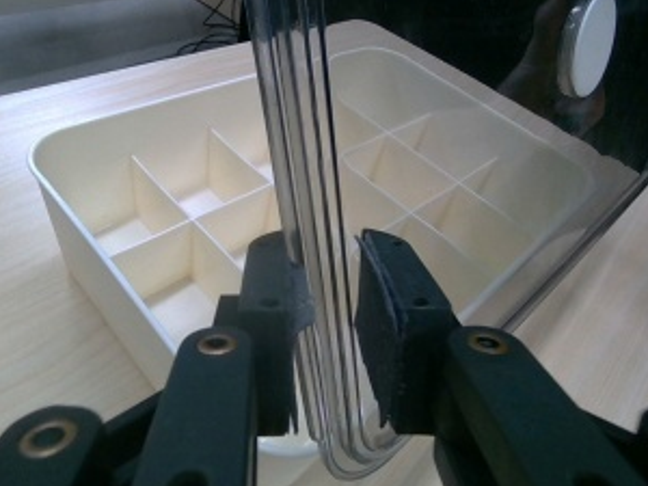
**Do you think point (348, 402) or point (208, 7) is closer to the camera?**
point (348, 402)

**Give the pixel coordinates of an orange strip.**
There isn't an orange strip in this view.

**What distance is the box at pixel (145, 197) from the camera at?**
approx. 272 millimeters

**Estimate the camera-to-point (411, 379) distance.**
approx. 81 millimeters

